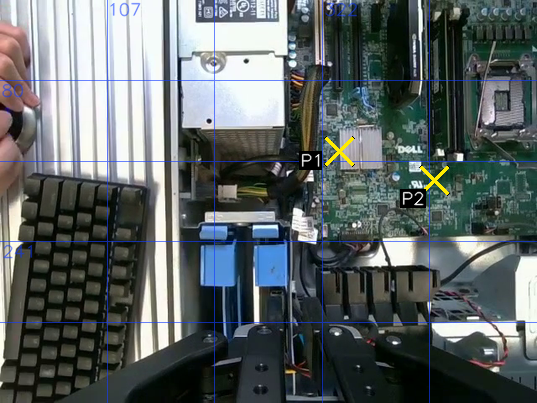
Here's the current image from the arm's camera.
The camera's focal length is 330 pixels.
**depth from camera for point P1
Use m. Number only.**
0.339

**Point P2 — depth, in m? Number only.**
0.351

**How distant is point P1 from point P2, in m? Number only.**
0.108

